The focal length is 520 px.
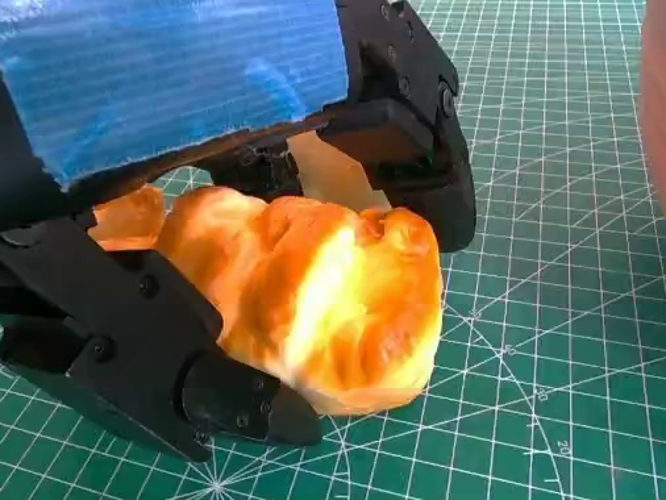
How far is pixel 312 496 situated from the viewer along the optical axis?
0.129m

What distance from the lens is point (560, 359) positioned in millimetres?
149

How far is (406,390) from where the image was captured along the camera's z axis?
0.383 feet

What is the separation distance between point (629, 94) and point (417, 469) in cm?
20.9

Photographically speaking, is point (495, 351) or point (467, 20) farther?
point (467, 20)

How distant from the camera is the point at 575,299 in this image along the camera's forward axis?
6.44 inches

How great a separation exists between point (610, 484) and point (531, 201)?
10.6 centimetres

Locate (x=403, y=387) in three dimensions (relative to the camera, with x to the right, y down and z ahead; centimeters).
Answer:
(1.6, 3.1, 11.6)

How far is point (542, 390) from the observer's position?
0.468ft

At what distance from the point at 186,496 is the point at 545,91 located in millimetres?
232

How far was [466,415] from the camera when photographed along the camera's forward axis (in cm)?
14.0

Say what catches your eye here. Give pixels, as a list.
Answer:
- bread (309,295)

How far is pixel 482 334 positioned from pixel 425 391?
27 mm

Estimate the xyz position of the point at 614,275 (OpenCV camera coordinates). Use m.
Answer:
(0.093, 0.009, 0.169)

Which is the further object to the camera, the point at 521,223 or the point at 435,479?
the point at 521,223

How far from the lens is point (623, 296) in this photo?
0.533 ft

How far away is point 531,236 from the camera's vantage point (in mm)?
185

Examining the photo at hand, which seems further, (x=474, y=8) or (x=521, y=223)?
(x=474, y=8)
